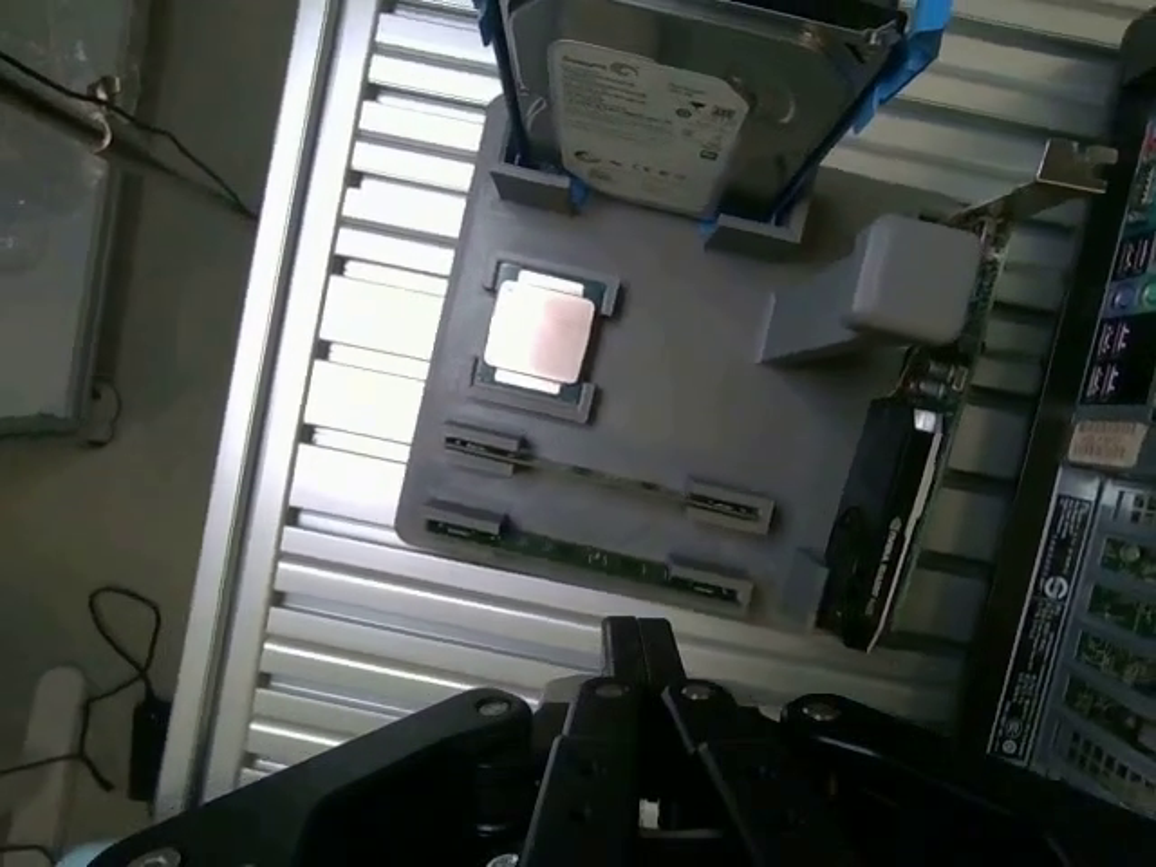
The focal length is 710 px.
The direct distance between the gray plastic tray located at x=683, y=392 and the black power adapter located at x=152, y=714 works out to 50.8 in.
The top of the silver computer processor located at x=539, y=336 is 1.0 in above the table.
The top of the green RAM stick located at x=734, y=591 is 1.0 in above the table.
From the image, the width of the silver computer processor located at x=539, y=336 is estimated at 1.7 in.
